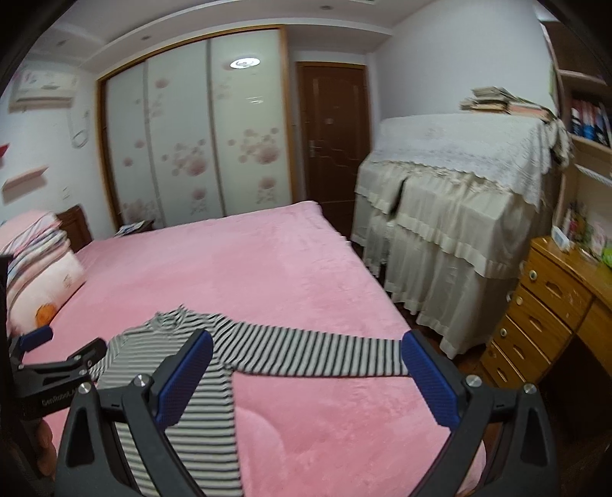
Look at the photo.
Between the spot at [126, 317] and the spot at [332, 368], which is nearer the lens?
Answer: The spot at [332, 368].
Can you tell how far the spot at [413, 190] is from the camera? Roughly is fine.
Answer: 1.1 meters.
How do the spot at [347, 203] and the spot at [239, 82] compare, which is closer to the camera?
Answer: The spot at [239, 82].
